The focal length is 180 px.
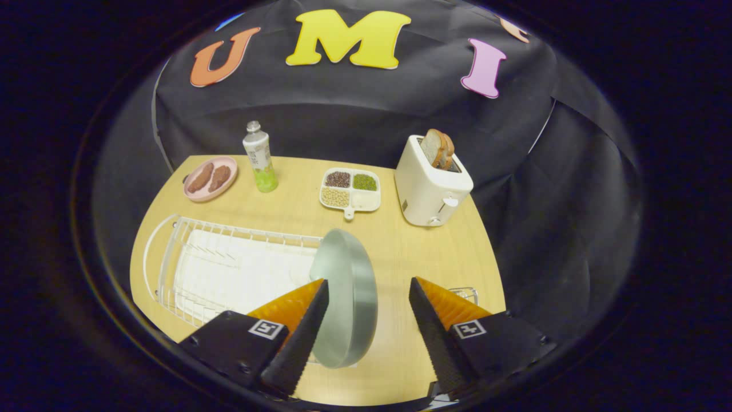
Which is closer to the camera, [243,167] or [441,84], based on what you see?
[441,84]

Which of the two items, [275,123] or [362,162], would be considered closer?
[275,123]

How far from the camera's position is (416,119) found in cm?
55.6

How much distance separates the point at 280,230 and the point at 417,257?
0.34 metres

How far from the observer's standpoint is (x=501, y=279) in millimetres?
676

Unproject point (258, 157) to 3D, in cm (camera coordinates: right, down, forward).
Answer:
(-26.9, -14.4, 36.0)

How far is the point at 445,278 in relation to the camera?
0.39m

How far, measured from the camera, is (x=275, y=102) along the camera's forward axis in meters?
0.46

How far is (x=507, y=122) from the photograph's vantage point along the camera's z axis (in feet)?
1.68

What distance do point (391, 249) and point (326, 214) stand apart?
0.627 ft

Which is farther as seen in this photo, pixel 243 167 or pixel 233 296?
pixel 243 167

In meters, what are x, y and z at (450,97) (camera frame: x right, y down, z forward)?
(0.276, -0.450, 0.475)

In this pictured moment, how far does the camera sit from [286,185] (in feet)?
1.65

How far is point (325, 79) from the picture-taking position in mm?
423

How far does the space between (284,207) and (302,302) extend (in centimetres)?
40.0

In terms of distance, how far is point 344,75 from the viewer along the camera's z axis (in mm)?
420

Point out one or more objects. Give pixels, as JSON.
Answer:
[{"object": "metal plate", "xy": [346, 297]}, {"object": "wire basket", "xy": [466, 293]}]

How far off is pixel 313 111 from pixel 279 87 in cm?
16.9
